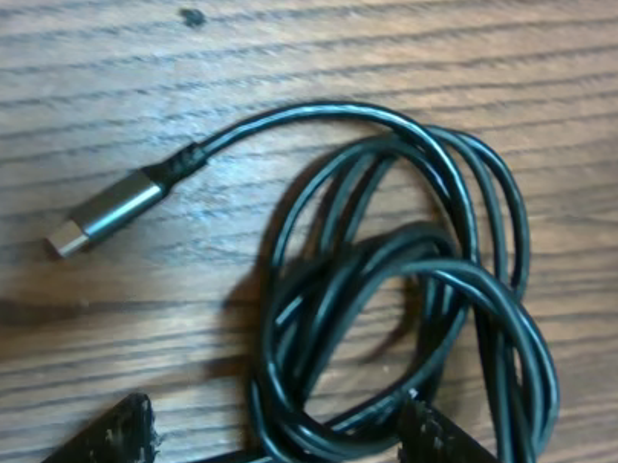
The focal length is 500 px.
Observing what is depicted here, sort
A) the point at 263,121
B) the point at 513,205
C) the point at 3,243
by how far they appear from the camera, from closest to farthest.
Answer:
the point at 3,243 → the point at 263,121 → the point at 513,205

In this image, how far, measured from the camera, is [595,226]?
188 millimetres

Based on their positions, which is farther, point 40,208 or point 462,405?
point 462,405

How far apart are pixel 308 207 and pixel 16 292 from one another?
80 mm

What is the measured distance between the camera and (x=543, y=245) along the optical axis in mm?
179

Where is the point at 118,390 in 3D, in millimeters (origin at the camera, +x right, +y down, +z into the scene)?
(-50, 42, 126)

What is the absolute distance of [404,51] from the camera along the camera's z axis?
15.7 centimetres

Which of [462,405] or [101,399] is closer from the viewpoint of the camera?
[101,399]

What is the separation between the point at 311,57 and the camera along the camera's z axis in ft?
0.477

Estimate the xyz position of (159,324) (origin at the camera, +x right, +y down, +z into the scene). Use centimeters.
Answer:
(-4.0, 2.5, 13.0)

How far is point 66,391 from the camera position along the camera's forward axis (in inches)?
4.79

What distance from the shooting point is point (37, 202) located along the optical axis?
0.391ft

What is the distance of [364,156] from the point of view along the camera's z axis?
0.148m

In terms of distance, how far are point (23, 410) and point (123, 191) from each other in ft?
0.196

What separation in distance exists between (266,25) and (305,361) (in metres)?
0.092

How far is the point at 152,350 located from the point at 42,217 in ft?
0.144

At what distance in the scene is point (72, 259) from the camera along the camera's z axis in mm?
122

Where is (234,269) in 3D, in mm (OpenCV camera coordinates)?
(-21, 11, 138)

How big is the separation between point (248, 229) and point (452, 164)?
6.3 cm

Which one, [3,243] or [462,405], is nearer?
[3,243]

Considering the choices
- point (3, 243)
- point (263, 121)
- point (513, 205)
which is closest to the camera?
point (3, 243)

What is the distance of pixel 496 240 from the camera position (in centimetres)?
16.6

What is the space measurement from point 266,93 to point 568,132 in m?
0.112
